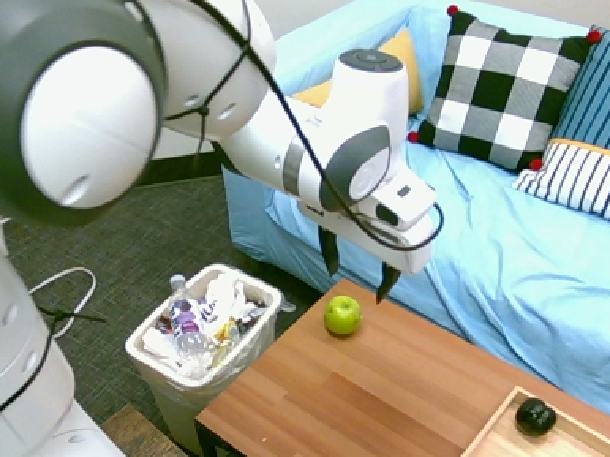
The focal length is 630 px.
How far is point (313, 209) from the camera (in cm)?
86.7
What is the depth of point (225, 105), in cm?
43.6
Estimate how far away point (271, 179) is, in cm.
68.0
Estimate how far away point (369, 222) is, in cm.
80.3
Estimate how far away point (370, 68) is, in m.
0.64
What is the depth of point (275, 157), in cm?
65.4
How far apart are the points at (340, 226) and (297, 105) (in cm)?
21.8
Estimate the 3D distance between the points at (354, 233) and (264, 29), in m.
0.42
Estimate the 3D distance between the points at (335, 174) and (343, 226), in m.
0.22
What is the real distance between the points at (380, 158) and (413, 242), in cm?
13.4
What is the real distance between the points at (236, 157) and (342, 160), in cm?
12.8
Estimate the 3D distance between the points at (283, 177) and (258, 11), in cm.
23.8
